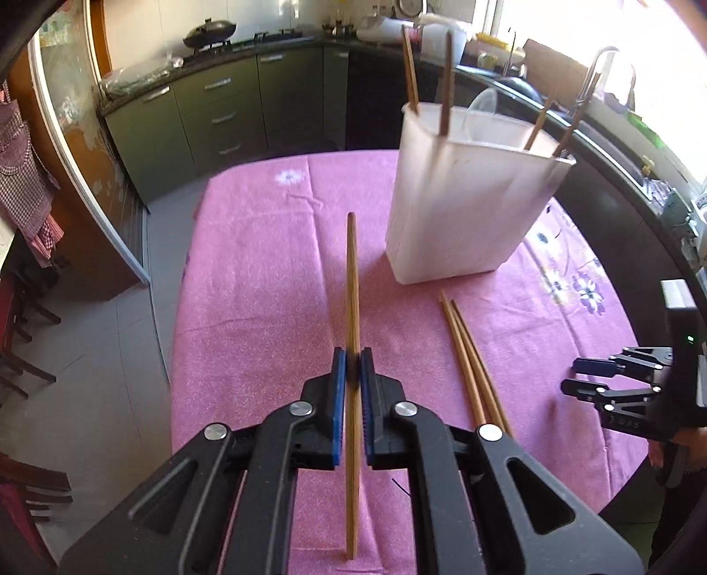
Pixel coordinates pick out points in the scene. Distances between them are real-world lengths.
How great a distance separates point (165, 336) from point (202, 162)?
3.419ft

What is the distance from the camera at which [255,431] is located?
74 millimetres

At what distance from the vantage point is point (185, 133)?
111.1cm

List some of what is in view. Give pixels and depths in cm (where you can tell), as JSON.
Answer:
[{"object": "white utensil holder", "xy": [469, 208], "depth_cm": 17.8}, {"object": "round table", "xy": [248, 266], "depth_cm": 26.9}, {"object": "wooden chopstick", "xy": [352, 274]}, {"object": "sink tap", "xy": [591, 77]}]

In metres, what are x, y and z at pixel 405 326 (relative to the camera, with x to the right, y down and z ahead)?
(0.049, 0.033, 0.240)

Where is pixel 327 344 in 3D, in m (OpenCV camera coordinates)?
(-0.020, 0.047, 0.227)

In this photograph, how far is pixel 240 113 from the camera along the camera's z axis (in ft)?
3.989

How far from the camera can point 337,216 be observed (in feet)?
1.025

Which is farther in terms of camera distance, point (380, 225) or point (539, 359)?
point (380, 225)

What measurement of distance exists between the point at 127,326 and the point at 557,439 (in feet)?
4.797

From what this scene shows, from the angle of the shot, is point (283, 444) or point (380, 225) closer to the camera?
point (283, 444)

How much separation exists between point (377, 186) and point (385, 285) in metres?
0.160

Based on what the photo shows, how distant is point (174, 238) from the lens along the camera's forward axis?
1.227m

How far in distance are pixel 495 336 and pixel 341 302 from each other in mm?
154

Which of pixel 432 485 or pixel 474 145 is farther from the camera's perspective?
pixel 474 145

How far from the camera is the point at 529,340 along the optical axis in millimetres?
235

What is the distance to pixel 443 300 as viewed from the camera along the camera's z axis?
0.253 m

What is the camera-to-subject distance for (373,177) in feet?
1.175
